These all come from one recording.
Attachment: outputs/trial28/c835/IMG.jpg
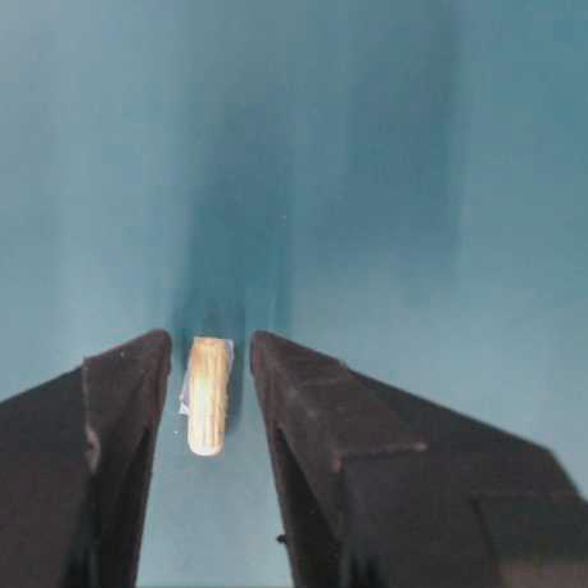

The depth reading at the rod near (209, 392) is 170 millimeters.
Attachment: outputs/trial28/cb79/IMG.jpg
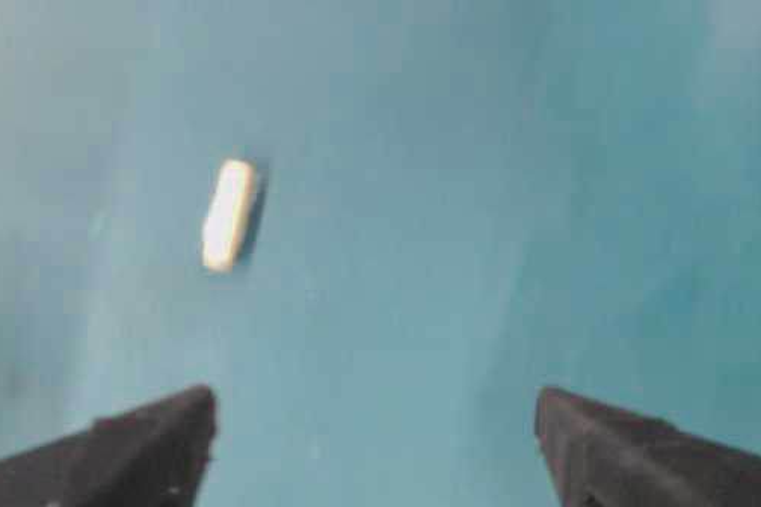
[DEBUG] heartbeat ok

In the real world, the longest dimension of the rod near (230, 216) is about 29 millimeters.
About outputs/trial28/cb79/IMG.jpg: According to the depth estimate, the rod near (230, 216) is 251 millimeters from the camera.
